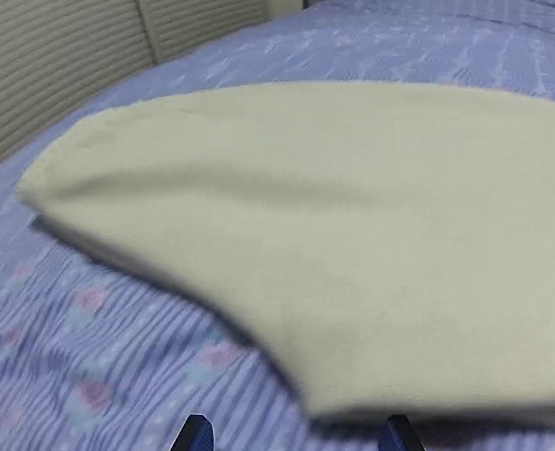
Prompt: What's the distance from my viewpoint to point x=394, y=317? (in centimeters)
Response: 11.3 cm

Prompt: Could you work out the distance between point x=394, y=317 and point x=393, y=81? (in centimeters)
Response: 30.2 cm

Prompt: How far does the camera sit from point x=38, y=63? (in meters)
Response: 1.129 m

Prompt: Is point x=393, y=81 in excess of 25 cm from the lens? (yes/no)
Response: yes

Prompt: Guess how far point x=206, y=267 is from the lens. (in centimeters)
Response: 16.3 cm

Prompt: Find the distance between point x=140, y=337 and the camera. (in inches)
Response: 6.7 in

